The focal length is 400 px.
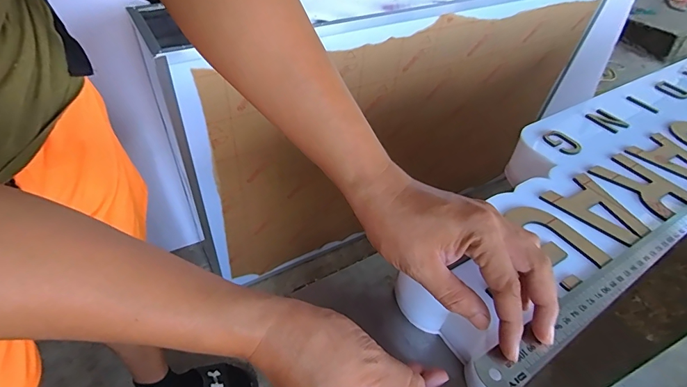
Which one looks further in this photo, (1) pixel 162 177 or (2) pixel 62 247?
(1) pixel 162 177

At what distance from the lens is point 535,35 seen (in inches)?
42.45

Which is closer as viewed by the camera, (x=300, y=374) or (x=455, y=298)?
(x=300, y=374)

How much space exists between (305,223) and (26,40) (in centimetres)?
83.8

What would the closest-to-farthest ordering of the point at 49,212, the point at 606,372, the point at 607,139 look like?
1. the point at 606,372
2. the point at 49,212
3. the point at 607,139

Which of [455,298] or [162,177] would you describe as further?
[162,177]

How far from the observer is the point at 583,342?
203mm

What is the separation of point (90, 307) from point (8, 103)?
0.294m

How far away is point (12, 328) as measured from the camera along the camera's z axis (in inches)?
8.52

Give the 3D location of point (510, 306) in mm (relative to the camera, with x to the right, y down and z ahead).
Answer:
(108, 74, 259)

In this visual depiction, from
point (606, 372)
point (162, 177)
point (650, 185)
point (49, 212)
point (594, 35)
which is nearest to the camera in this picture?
point (606, 372)

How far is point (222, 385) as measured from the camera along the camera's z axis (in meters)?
0.965

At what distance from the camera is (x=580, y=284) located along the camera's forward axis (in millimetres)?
316

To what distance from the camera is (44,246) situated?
225mm

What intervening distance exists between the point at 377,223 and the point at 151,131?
37.04 inches

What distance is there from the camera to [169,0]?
28.9 cm

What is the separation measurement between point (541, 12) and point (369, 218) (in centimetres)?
103.3

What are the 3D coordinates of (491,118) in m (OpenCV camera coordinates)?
(0.404, -0.202, 1.102)

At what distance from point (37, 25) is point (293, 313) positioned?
0.421 m

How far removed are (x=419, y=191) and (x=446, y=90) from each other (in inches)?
32.93

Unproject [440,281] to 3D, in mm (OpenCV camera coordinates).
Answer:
(68, 62, 278)

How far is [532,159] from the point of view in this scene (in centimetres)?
45.0

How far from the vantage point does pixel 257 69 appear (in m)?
0.289
